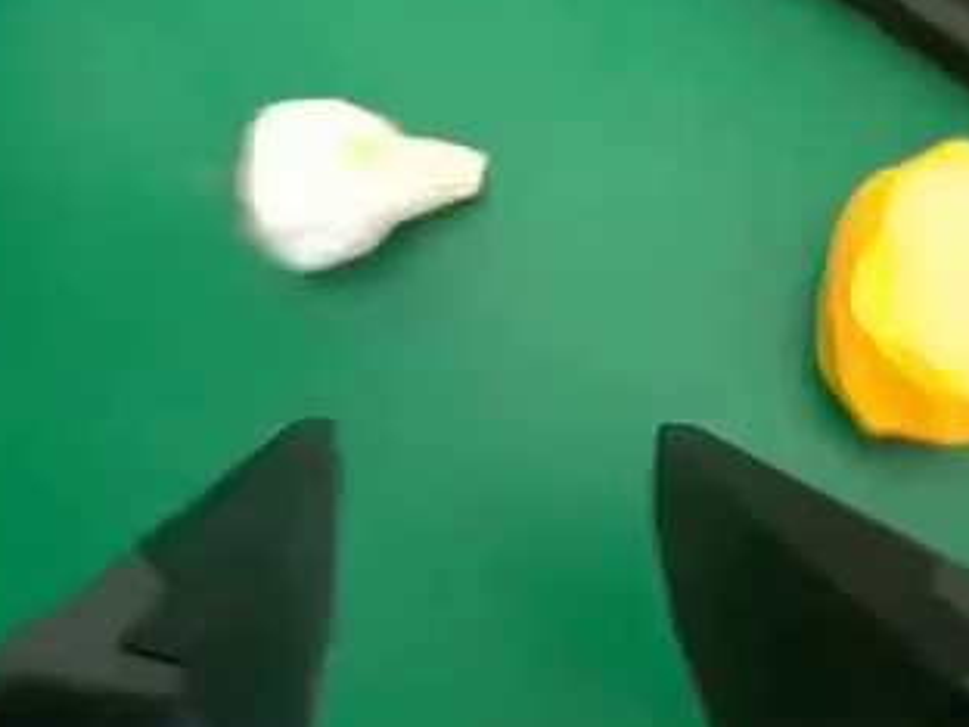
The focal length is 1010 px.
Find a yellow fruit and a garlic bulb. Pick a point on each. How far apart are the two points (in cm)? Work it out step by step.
Yellow fruit: pixel (939, 296), depth ≈ 21.5 cm
Garlic bulb: pixel (336, 175), depth ≈ 25.3 cm
Gap across the image ≈ 13.5 cm
Depth gap = 25.3 - 21.5 = 3.8 cm
Total distance = √(gap across the image² + depth gap²) = √(13.5² + 3.8²) = 14.0 cm
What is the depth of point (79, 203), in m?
0.31
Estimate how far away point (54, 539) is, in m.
0.29
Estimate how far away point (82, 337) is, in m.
0.30
